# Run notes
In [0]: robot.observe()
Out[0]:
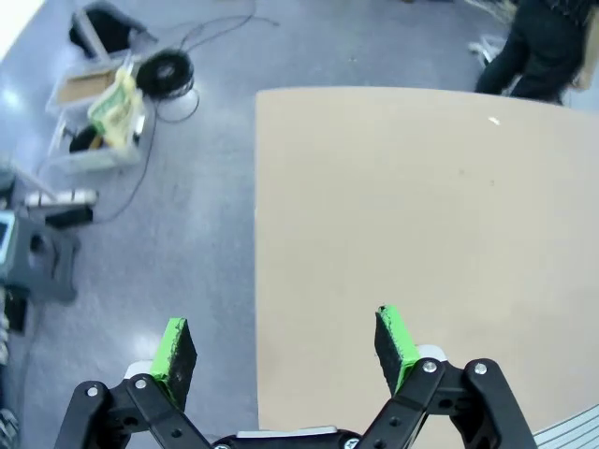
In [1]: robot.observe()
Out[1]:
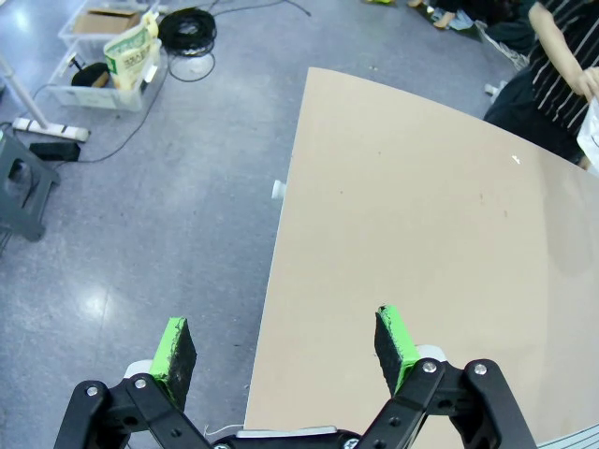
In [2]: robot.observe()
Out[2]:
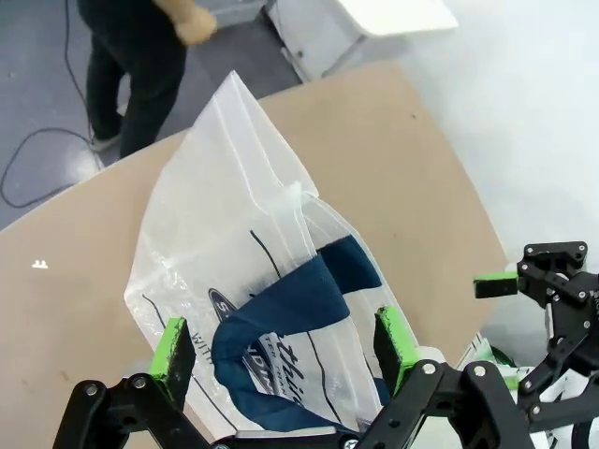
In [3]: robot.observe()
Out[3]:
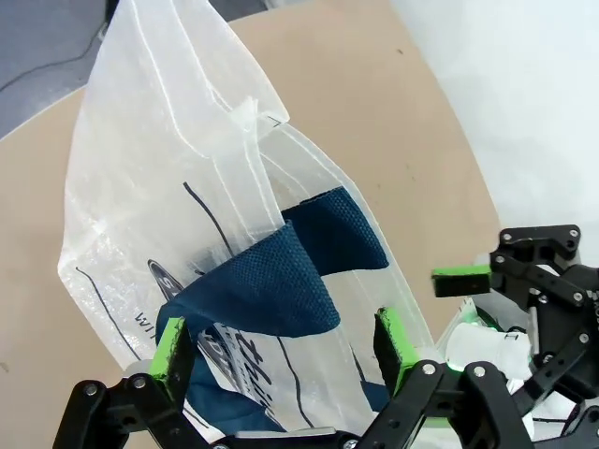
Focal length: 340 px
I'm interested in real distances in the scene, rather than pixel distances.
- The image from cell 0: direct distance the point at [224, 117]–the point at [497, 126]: 1.4 m
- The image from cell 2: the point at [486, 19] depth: 0.9 m
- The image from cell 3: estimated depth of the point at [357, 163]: 0.5 m
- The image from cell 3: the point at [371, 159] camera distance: 0.5 m
